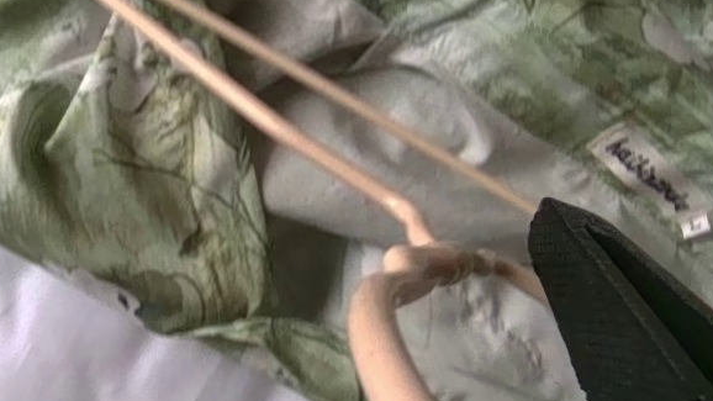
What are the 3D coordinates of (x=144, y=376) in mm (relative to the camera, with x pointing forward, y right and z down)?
(349, -98, 81)

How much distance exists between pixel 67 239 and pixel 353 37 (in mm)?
132

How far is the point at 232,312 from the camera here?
302mm

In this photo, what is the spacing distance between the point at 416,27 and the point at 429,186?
0.061 meters

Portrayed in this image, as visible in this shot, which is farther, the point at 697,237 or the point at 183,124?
the point at 697,237

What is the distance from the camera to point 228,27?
11.63 inches

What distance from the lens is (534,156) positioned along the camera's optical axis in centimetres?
32.6

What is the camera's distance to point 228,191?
0.974 feet

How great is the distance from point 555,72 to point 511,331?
10.5cm

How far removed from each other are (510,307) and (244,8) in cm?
16.2

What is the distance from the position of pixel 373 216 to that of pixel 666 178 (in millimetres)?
118

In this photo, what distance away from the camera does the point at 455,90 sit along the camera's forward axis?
1.032 feet

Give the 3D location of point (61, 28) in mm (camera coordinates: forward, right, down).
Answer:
(279, -109, -64)

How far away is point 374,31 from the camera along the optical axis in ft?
1.004

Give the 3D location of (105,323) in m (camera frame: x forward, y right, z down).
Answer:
(0.342, -0.114, 0.056)

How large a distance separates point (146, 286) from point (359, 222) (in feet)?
0.289

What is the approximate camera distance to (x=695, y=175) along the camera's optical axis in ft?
1.128

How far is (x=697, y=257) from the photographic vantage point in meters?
0.358

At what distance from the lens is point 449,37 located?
31.0cm
